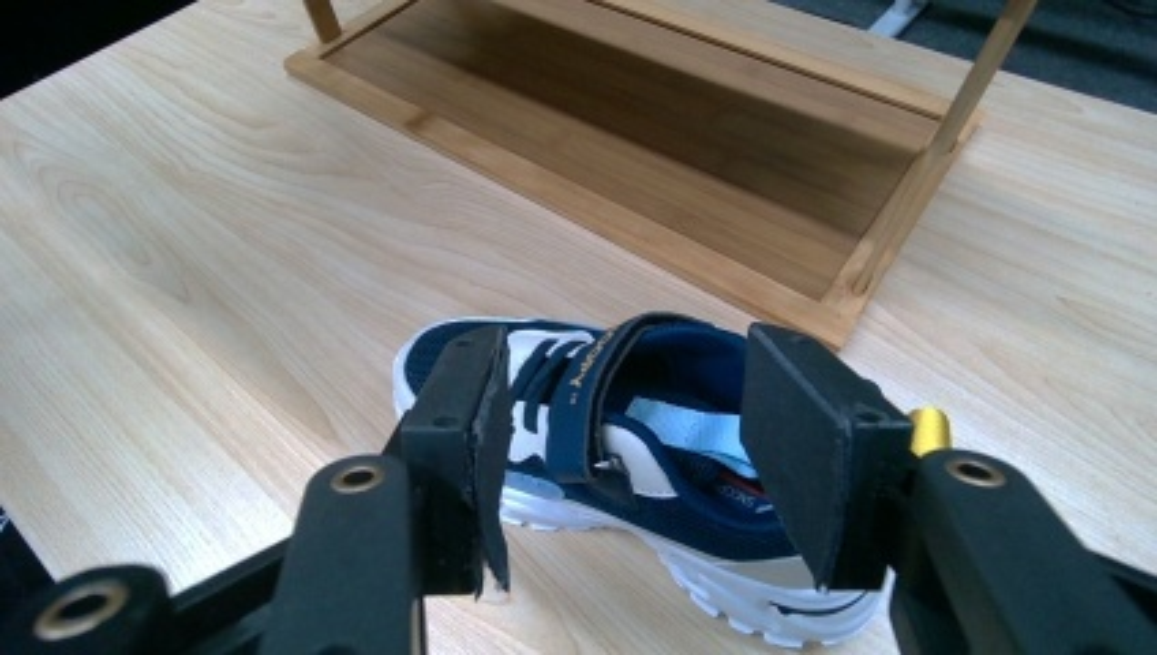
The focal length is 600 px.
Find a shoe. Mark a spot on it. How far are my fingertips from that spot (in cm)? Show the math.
Where the fingertips would meet: pixel (624, 362), depth ≈ 11.2 cm
Shoe: pixel (628, 457), depth ≈ 19.0 cm
Ahead = object depth - fingertip depth = 19.0 - 11.2 = 7.8 cm
Right of the fingertips ≈ 0.8 cm
Down from the fingertips ≈ 3.5 cm
Distance = sqrt(ahead^2 + right^2 + down^2) = sqrt(7.8^2 + 0.8^2 + 3.5^2) = 8.6 cm
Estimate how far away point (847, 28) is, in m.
0.464
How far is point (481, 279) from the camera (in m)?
0.347
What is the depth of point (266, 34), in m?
0.518
